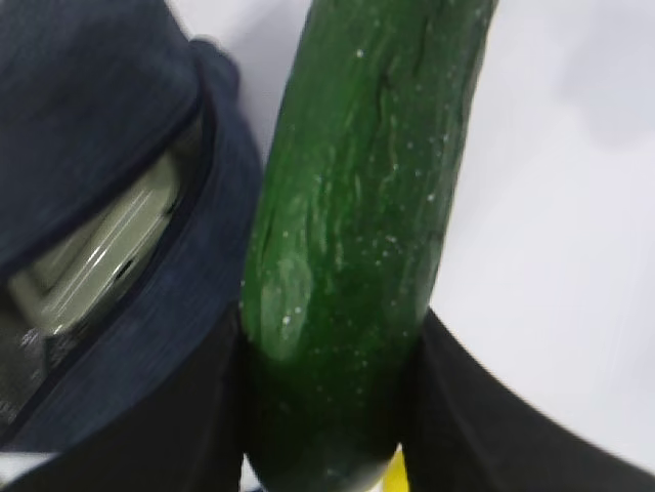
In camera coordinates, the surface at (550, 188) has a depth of 25.7 cm.
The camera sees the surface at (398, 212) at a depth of 8.5 cm.
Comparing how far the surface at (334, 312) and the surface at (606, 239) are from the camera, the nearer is the surface at (334, 312).
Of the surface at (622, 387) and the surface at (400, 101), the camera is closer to the surface at (400, 101).
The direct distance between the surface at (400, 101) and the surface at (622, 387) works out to 21.4 cm.
